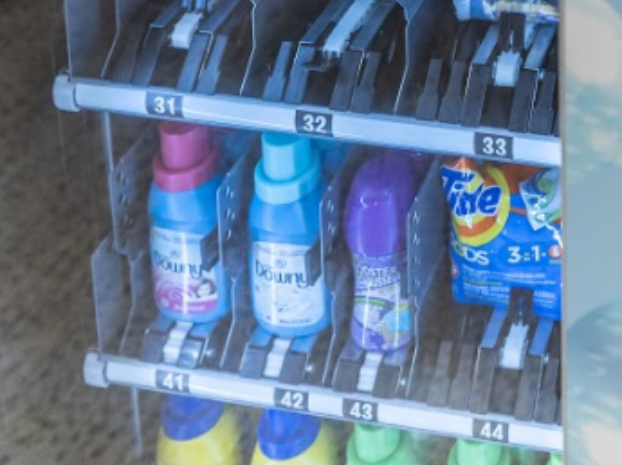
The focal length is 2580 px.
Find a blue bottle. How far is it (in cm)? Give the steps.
Location: (287, 238)
Edge pixels: (285, 136), (291, 337)
Span in the image = sqrt((291 - 285)^2 + (337 - 136)^2) = 201 px
True span: about 18.4 cm
Distance from the camera = focal length * true span / span in the image = 2580 * 18.4 / 201 = 236.2 cm
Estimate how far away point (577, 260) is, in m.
1.709
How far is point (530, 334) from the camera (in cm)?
232.7
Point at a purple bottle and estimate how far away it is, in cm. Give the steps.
Location: (381, 249)
Edge pixels: (379, 352), (386, 152)
Span in the image = sqrt((386 - 379)^2 + (352 - 152)^2) = 200 px
True span: about 18.1 cm
Distance from the camera = focal length * true span / span in the image = 2580 * 18.1 / 200 = 233.5 cm
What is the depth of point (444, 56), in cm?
225.7
